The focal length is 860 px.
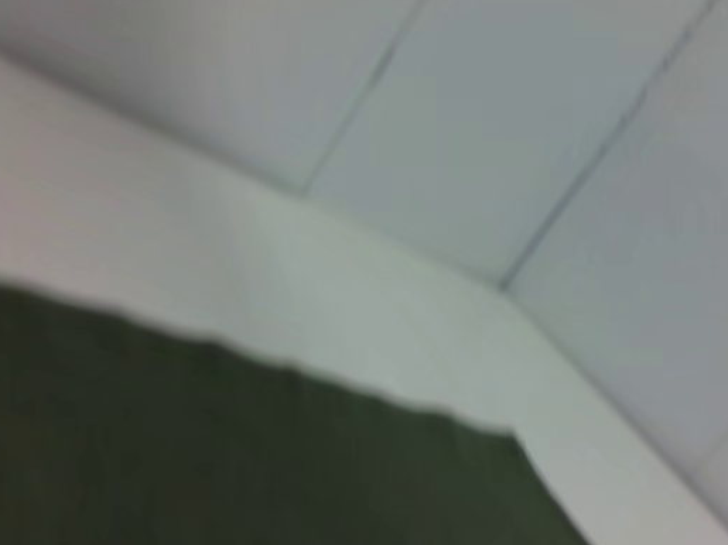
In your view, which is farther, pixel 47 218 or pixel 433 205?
pixel 433 205

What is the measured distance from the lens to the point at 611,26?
3.605ft

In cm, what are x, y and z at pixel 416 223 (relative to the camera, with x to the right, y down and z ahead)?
(6.9, -6.5, 113.5)

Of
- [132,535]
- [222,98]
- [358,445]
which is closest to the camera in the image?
[132,535]

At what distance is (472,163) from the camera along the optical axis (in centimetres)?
112.1

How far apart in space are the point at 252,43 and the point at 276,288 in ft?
1.05

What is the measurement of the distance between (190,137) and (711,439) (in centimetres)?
68.4

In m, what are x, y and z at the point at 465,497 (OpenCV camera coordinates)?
(0.071, 0.157, 0.596)

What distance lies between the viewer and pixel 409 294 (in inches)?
37.66

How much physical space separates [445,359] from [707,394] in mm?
376

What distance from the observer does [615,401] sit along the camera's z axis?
1095 millimetres

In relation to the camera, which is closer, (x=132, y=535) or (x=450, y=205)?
(x=132, y=535)

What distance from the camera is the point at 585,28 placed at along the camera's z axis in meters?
1.08

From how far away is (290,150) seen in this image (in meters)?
1.00

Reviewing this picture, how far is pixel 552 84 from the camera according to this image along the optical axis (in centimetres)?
110.7

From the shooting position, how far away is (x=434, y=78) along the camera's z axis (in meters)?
1.03

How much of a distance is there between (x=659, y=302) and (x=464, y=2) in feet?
1.46

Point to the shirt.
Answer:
(224, 493)
